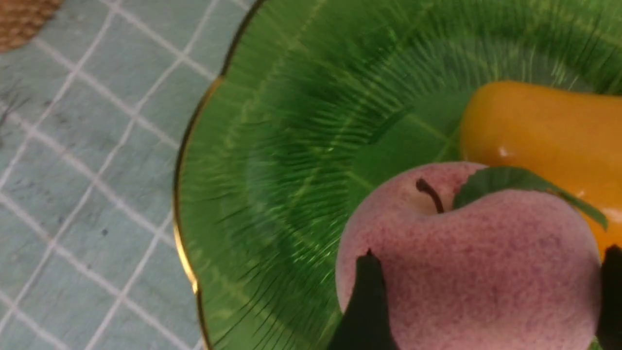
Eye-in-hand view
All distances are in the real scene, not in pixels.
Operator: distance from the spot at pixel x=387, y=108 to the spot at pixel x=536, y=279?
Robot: That's roughly 14.6 centimetres.
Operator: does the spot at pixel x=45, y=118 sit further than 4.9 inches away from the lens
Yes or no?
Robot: Yes
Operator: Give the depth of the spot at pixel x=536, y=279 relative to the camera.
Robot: 10.6 centimetres from the camera.
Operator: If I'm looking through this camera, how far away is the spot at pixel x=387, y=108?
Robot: Close to 23.7 centimetres.
